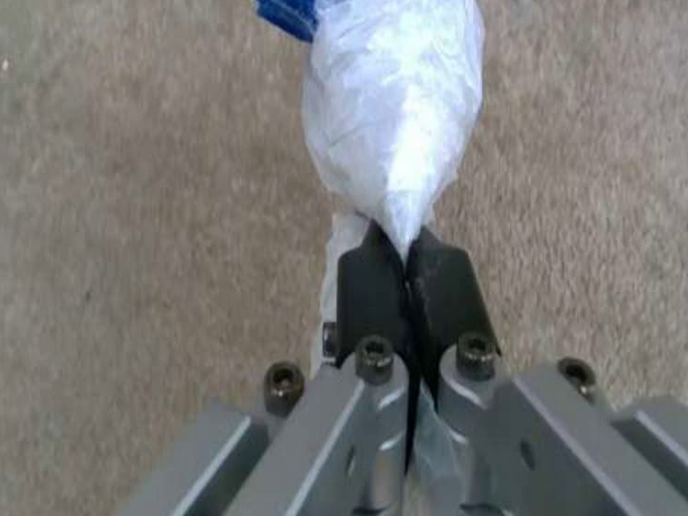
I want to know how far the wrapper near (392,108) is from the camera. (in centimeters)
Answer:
12.5 cm.
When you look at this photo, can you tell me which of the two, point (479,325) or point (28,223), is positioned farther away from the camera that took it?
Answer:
Point (28,223).
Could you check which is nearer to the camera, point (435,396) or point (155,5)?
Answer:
Point (435,396).
